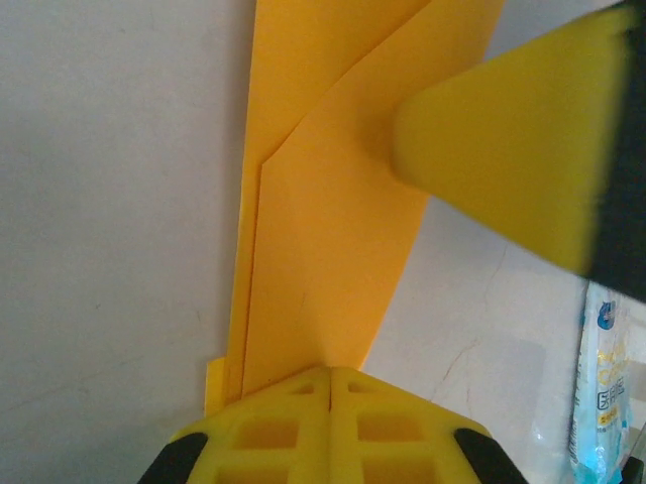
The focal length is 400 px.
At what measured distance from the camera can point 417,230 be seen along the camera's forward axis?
10.9cm

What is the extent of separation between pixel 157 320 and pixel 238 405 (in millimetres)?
21

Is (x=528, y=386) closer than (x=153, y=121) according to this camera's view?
No

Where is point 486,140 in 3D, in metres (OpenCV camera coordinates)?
(0.026, -0.016, 0.062)

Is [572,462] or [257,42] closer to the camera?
[257,42]

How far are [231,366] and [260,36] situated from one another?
6.3 centimetres

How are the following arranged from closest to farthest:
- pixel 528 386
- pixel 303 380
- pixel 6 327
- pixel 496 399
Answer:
pixel 6 327 → pixel 303 380 → pixel 496 399 → pixel 528 386

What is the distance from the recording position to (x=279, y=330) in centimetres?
8.3

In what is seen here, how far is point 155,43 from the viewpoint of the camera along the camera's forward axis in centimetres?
6.3

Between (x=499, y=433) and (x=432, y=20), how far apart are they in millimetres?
160

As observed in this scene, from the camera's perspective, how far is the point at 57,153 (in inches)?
2.22

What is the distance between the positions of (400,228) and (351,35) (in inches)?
1.85

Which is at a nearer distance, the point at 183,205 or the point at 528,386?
the point at 183,205

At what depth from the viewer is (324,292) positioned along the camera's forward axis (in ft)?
0.294

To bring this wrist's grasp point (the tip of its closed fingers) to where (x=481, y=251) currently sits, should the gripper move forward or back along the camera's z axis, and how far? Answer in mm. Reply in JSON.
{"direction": "forward", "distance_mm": 45}

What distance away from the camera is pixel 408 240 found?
0.351 ft

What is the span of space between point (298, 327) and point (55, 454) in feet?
0.152

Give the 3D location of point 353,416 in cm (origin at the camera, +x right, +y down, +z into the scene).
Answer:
(0.5, 3.0, 6.8)

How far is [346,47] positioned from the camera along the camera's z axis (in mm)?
85

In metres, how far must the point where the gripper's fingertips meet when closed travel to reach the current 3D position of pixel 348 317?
0.017

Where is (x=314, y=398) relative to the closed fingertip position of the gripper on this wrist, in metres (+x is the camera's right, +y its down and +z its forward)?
(-0.003, -0.005, -0.019)

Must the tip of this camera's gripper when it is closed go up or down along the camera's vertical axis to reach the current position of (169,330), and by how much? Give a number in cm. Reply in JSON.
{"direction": "up", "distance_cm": 1.9}

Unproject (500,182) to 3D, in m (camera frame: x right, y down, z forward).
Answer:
(0.027, -0.009, 0.061)

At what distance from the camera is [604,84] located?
50mm

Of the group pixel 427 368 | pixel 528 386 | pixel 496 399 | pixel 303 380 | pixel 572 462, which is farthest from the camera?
pixel 572 462

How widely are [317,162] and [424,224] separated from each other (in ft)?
0.149

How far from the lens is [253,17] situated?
0.241 ft
